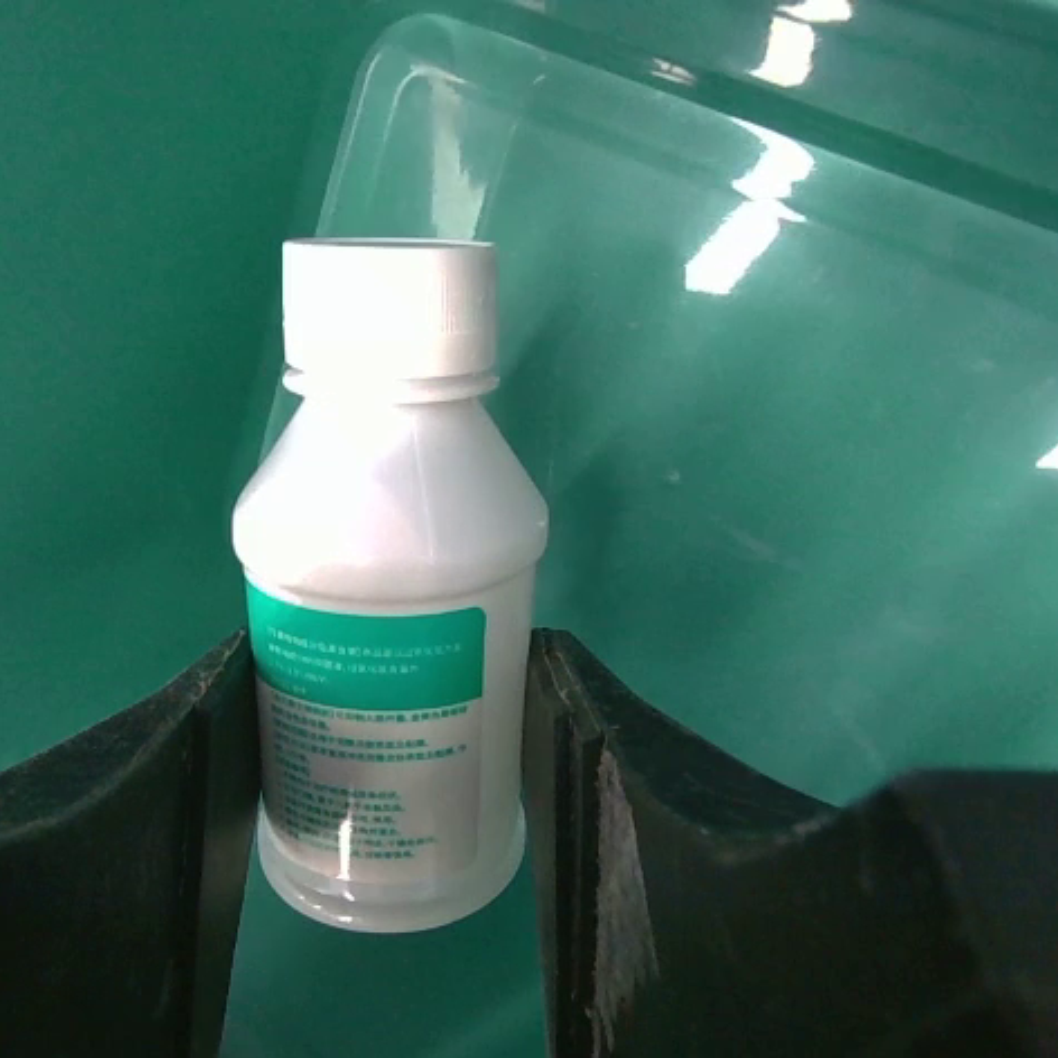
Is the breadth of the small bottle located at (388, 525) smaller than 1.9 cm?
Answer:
No.
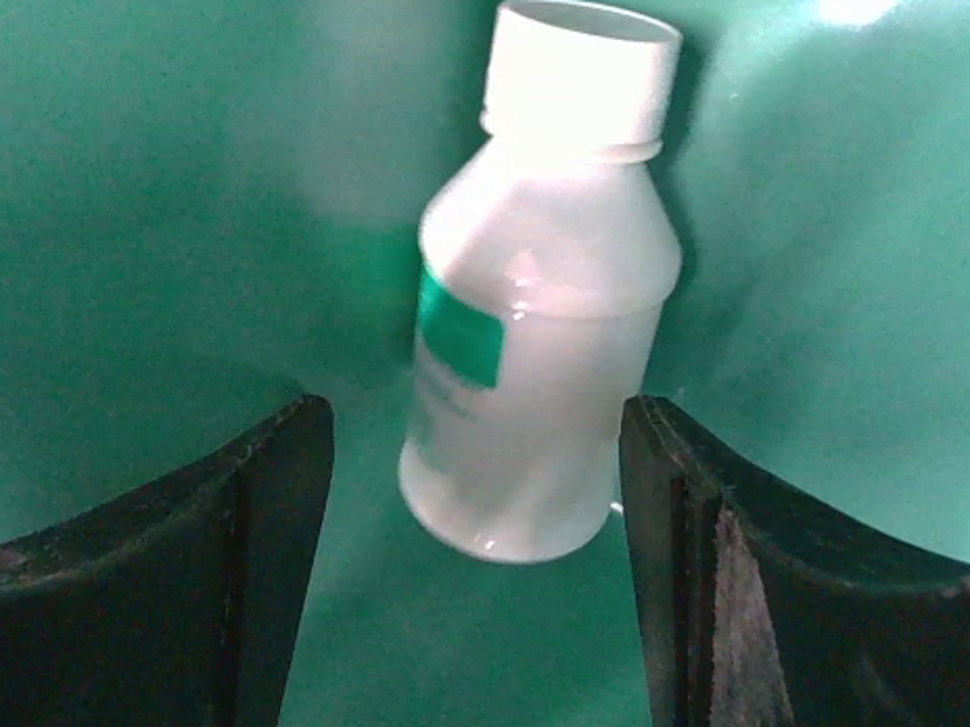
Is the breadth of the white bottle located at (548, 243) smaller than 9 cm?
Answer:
Yes.
